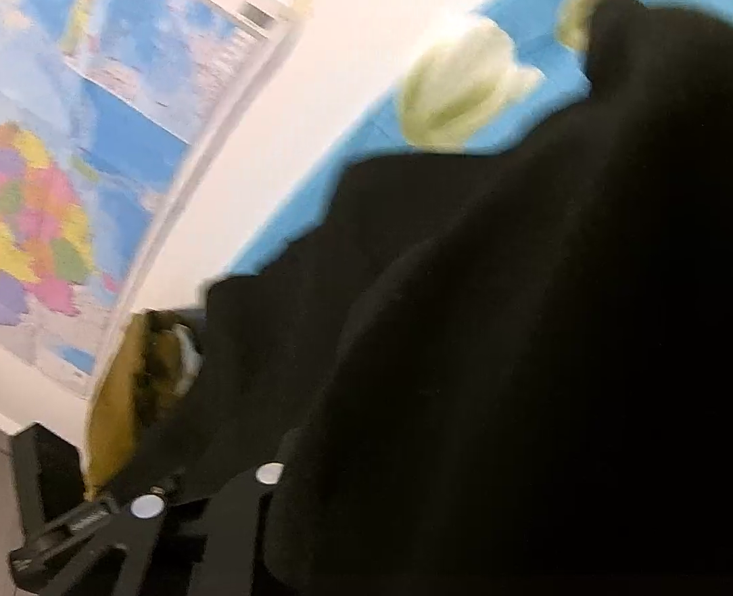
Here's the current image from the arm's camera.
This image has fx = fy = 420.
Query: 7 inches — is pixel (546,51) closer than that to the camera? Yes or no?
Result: No.
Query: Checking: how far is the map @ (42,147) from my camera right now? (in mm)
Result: 348
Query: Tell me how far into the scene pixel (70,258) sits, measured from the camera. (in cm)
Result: 47.7
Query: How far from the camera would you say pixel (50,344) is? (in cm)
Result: 64.7
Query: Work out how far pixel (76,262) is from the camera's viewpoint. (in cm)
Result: 48.3
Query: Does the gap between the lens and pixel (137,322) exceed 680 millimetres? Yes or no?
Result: No.
